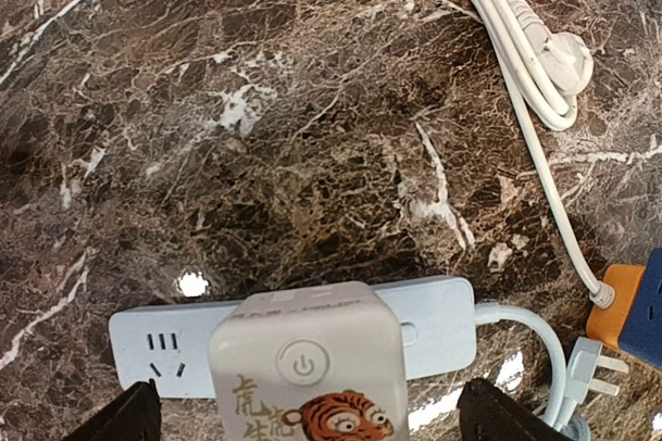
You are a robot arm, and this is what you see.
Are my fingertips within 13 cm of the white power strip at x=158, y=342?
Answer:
Yes.
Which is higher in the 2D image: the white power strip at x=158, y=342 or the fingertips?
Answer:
The white power strip at x=158, y=342 is higher in the 2D image.
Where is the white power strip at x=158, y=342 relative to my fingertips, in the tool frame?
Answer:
Go 7.2 cm left, 3.5 cm down and 5.6 cm forward.
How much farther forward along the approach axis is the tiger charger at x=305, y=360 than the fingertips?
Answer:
0.9 cm more.
